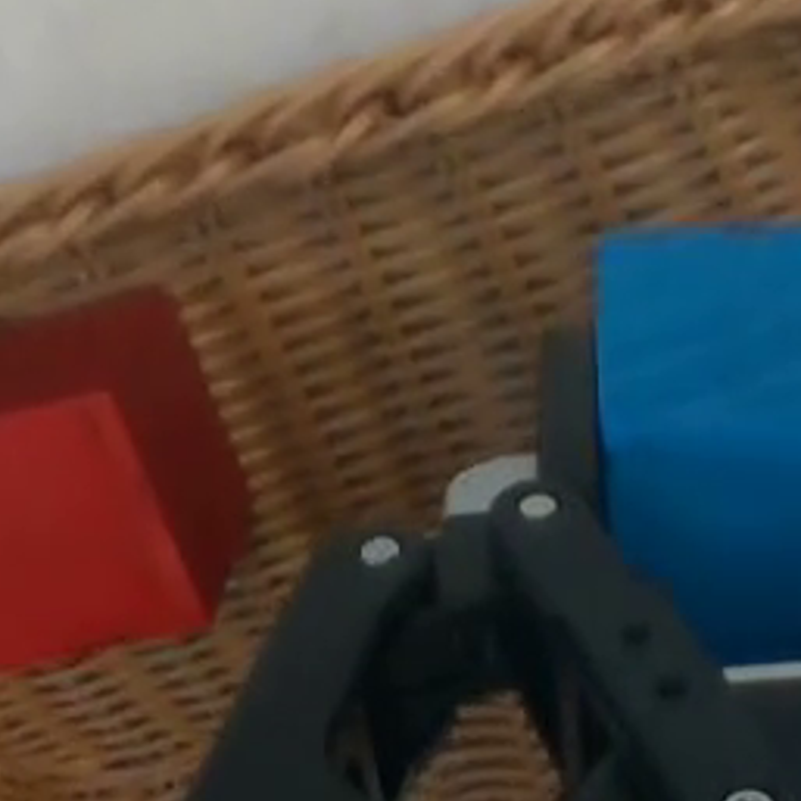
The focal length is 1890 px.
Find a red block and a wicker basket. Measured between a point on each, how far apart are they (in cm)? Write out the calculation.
Red block: at (57, 481), depth ≈ 33.5 cm
Wicker basket: at (369, 238), depth ≈ 36.2 cm
Gap in the image plane ≈ 7.2 cm
Depth gap = 36.2 - 33.5 = 2.7 cm
Distance = sqrt(gap in the image plane^2 + depth gap^2) = sqrt(7.2^2 + 2.7^2) = 7.7 cm
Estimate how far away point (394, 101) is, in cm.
29.5
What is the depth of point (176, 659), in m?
0.425
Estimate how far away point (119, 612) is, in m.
0.349
